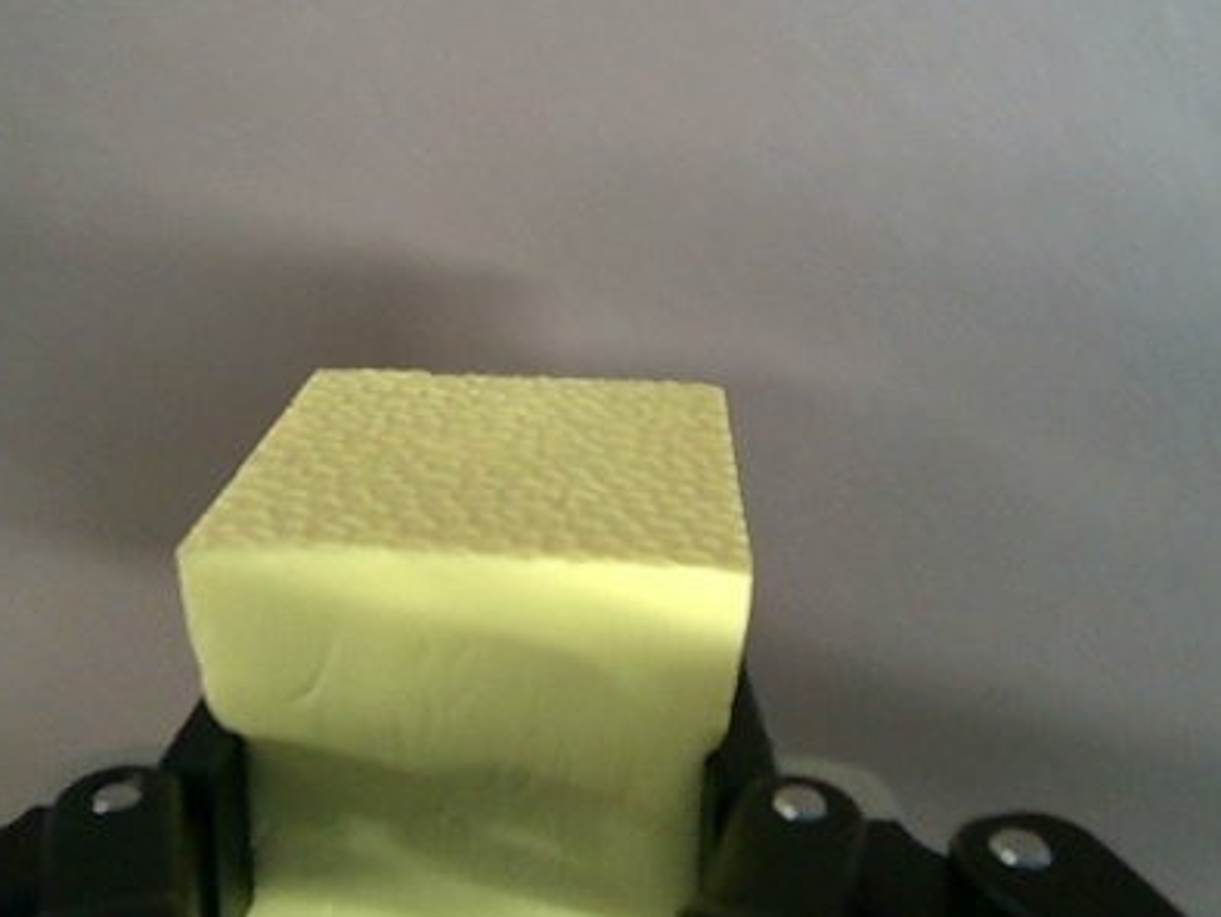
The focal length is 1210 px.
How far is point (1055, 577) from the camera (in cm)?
25.9
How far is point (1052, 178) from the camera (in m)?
0.235
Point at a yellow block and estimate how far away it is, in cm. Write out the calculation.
Position in the image: (469, 583)
Edge pixels: (206, 690), (729, 690)
Span in pixels = 729 - 206 = 523 px
Actual span ≈ 5.5 cm
Distance from the camera = focal length * actual span / span in pixels = 1210 * 5.5 / 523 = 12.7 cm
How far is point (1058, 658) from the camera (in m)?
0.264
